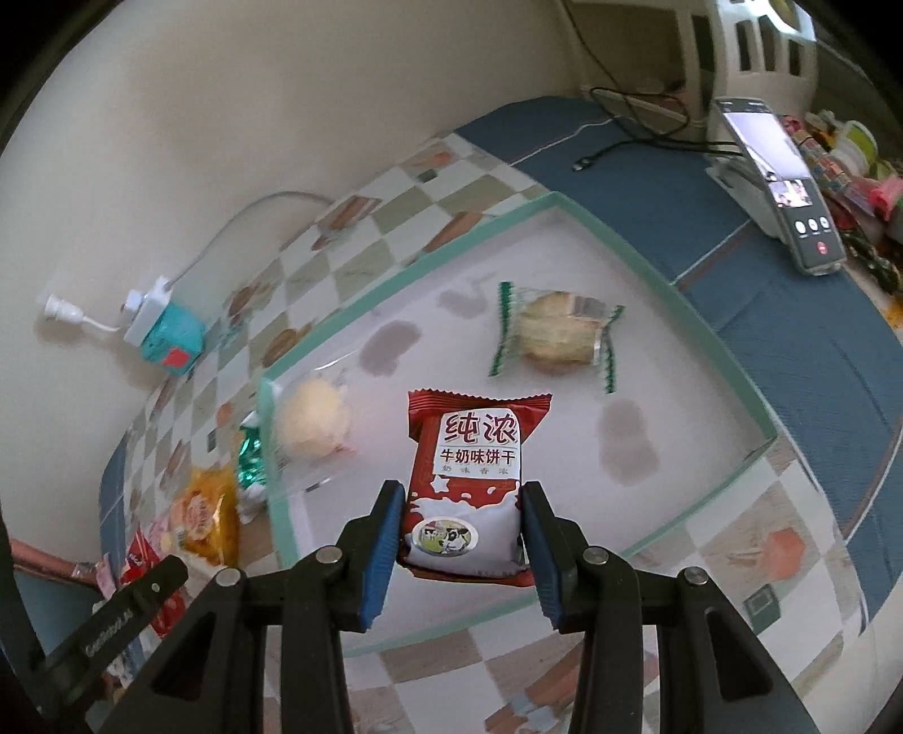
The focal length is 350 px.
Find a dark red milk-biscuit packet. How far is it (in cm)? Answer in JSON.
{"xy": [462, 513], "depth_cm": 10.7}
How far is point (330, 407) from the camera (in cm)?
22.0
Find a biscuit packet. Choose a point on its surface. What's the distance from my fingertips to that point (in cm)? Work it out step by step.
Where the fingertips would meet: at (460, 494), depth ≈ 12.9 cm
Biscuit packet: at (559, 330), depth ≈ 19.1 cm
Forward = object depth - fingertip depth = 19.1 - 12.9 = 6.2 cm
Right of the fingertips ≈ 5.7 cm
Down from the fingertips ≈ -7.6 cm
Distance = √(forward² + right² + down²) = √(6.2² + 5.7² + (-7.6)²) = 11.3 cm
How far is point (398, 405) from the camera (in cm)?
23.8
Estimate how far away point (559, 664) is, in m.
0.141
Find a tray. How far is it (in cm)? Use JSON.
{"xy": [428, 327], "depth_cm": 25.5}
